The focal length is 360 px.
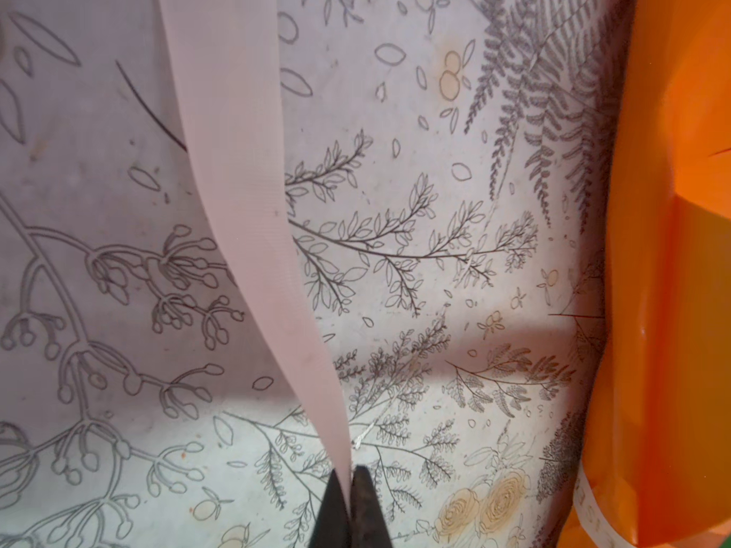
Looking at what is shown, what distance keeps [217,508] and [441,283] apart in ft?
0.344

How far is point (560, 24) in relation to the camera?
140 mm

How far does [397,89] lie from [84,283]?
9.6 centimetres

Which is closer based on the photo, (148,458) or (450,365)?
(148,458)

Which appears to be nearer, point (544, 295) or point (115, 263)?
point (115, 263)

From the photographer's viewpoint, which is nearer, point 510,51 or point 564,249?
point 510,51

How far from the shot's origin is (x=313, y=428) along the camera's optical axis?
0.123 m

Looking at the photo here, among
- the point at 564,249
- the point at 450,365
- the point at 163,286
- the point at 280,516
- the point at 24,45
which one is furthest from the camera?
the point at 564,249

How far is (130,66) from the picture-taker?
0.074 meters

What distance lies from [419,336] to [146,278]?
96 mm

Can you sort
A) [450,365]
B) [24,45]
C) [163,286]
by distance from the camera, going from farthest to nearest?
[450,365] > [163,286] > [24,45]

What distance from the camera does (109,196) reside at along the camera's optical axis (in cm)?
7.7

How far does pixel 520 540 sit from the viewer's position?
0.779ft

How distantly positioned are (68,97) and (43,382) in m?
0.059

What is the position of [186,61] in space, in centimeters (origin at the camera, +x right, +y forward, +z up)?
(-4.0, 7.9, 4.5)

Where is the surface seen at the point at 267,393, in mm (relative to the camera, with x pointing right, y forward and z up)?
(-31, 111, -35)

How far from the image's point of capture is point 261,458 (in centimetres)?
11.5

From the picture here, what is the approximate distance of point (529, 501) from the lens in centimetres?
23.0

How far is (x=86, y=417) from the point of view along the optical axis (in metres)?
0.085

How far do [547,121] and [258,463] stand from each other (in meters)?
0.163

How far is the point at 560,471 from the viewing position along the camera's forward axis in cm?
24.3

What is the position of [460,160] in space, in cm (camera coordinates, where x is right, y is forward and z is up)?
(3.4, 13.0, 3.8)

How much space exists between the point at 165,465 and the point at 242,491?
0.028 meters
